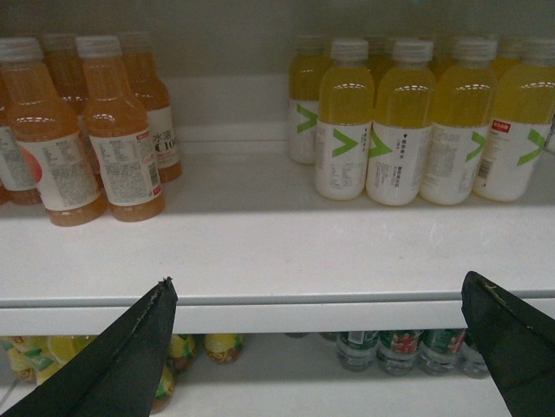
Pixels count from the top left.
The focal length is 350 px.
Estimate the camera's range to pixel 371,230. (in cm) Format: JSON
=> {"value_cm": 39.6}
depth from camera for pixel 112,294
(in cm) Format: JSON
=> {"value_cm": 31.5}
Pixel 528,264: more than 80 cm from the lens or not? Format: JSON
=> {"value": false}
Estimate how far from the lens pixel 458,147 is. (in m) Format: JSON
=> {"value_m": 0.388}
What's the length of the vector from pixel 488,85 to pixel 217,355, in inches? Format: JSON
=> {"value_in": 20.7}
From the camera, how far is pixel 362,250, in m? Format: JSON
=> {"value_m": 0.364}
